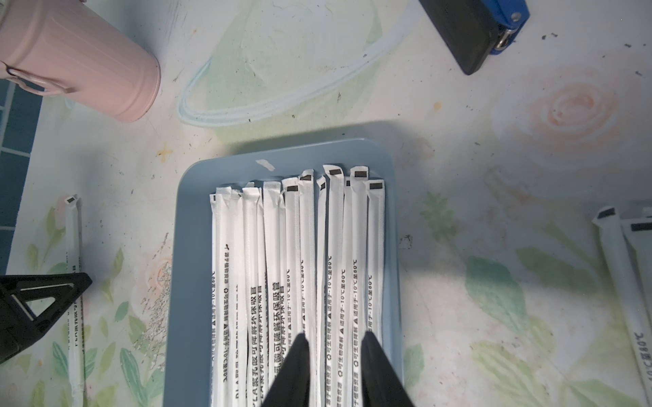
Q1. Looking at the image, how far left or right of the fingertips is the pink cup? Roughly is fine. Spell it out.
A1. Left by twenty-five centimetres.

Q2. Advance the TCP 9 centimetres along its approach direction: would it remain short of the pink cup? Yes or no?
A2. Yes.

